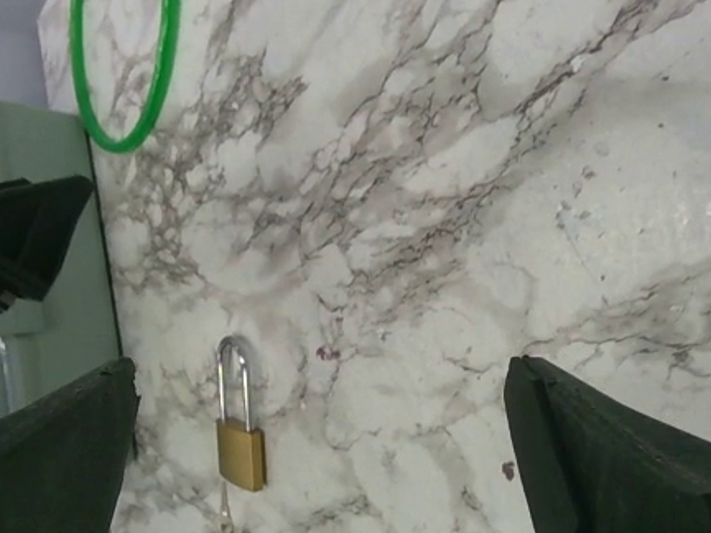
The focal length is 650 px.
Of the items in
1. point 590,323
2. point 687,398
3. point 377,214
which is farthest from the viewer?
point 377,214

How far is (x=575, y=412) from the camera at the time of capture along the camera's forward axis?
10.7 cm

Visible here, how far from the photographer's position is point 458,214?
32.2 cm

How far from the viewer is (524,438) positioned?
5.59 inches

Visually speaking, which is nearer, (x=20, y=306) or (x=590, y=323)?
(x=590, y=323)

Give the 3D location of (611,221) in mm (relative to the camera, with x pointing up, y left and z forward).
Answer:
(18, -103, 261)

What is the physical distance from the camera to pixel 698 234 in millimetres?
234

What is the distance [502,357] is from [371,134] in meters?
0.15

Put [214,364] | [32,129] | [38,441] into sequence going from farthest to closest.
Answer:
[32,129] → [214,364] → [38,441]

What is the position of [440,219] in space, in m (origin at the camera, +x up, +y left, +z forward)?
(0.024, -0.043, 0.331)

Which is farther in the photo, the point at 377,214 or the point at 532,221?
the point at 377,214

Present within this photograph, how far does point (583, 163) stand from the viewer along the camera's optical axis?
268mm

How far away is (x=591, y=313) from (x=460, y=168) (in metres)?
0.10

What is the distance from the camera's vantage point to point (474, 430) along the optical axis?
323 mm

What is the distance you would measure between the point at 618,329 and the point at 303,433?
247mm

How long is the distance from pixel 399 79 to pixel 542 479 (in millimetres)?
261

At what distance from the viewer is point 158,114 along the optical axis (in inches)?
23.01

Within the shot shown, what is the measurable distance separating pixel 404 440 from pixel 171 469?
0.35 meters

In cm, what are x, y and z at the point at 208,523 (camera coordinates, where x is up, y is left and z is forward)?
(-23.3, 13.3, 57.3)

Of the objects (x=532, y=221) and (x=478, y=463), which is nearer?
(x=532, y=221)

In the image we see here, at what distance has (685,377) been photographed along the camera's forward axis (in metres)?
0.24

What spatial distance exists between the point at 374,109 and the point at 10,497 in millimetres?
304

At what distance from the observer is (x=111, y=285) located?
28.08 inches
